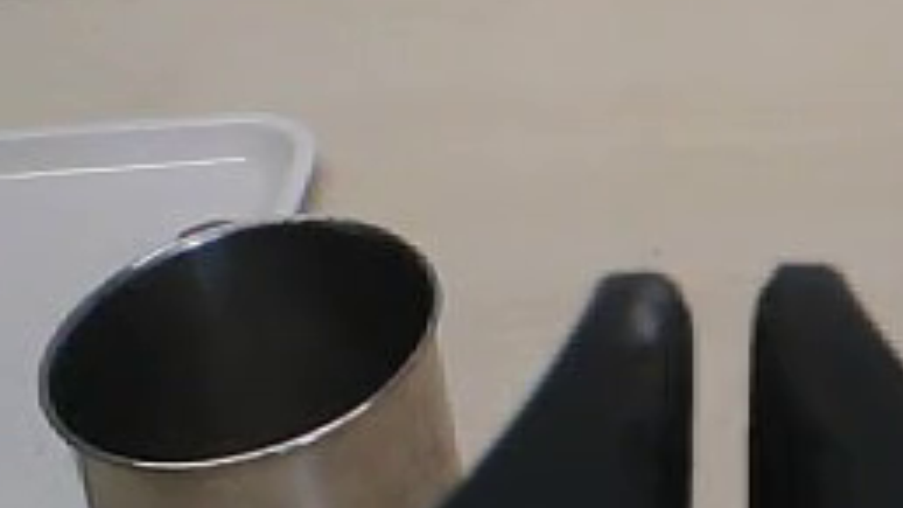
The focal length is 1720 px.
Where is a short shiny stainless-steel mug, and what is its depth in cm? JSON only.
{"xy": [250, 387], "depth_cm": 40.9}
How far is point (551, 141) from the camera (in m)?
0.58
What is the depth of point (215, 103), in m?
0.63
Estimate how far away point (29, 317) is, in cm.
51.3
